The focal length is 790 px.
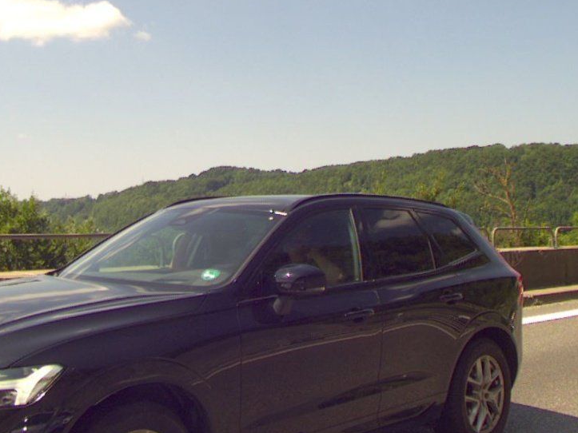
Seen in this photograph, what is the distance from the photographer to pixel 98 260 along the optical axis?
5030 millimetres

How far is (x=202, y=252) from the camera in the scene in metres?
5.56

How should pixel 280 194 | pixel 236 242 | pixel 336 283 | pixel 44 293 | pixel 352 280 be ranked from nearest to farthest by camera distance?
pixel 44 293
pixel 336 283
pixel 352 280
pixel 280 194
pixel 236 242

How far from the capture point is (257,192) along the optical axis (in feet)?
18.0

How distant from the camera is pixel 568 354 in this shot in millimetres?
9077

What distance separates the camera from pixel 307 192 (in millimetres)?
4976

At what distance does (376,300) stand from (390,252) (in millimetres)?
363

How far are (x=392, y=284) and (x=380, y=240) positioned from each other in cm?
26

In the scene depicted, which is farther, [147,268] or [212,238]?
[212,238]

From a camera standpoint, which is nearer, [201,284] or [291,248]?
[201,284]

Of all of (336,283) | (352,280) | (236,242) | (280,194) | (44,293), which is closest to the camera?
(44,293)

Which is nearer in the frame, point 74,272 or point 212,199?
point 74,272

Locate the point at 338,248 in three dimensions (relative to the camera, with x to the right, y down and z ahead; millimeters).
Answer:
(283, 183, 4910)

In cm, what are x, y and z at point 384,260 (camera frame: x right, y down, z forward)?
(55, 25, 480)

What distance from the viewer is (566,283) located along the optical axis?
15.8 meters

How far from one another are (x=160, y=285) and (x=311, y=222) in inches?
40.6

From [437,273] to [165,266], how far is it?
1735mm

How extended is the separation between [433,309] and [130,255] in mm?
1877

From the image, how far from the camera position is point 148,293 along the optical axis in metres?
3.86

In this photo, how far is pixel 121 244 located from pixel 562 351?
5803 millimetres

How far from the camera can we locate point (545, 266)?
1587cm

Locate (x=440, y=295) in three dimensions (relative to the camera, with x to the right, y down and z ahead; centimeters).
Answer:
(90, 46, 504)

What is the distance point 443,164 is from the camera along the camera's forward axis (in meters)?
21.8
